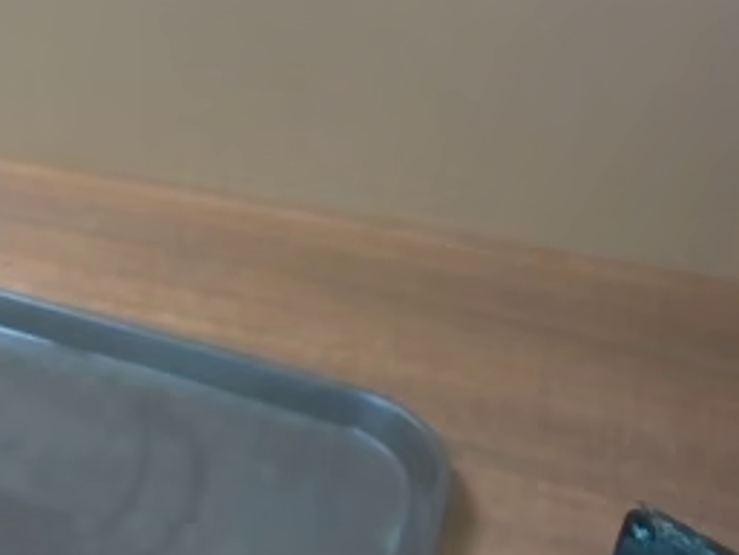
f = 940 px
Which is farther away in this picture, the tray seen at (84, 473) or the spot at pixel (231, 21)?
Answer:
The spot at pixel (231, 21)
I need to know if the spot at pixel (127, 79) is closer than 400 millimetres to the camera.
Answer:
No
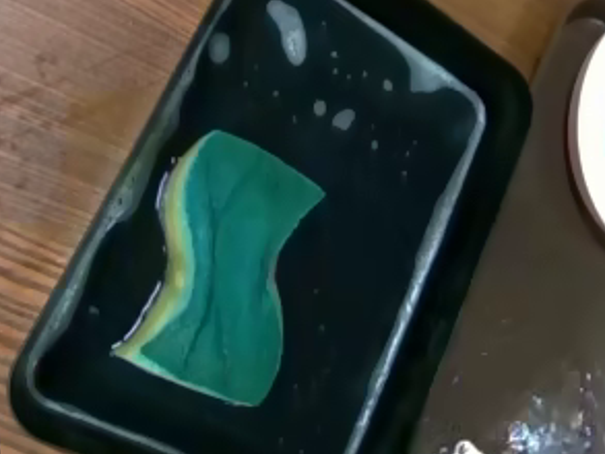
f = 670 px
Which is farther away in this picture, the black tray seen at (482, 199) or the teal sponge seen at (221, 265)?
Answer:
The black tray
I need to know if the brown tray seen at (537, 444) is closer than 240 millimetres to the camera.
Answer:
No
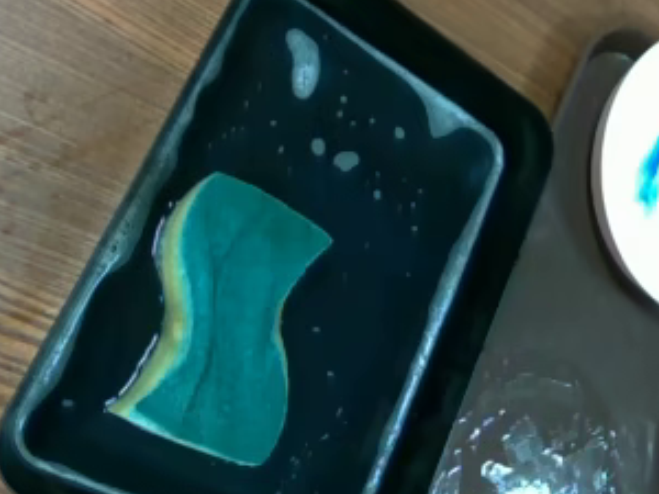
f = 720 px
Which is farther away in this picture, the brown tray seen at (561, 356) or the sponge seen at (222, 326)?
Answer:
The brown tray
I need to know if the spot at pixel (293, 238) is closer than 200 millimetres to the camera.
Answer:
No
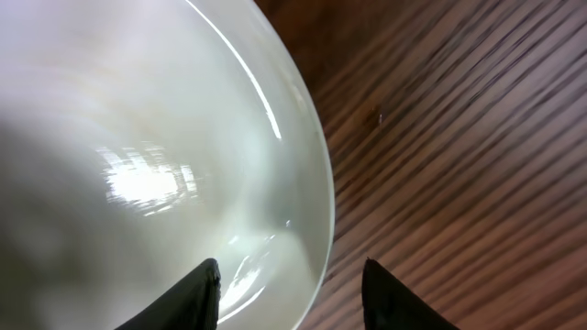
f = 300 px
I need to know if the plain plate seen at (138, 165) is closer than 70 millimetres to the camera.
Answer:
No
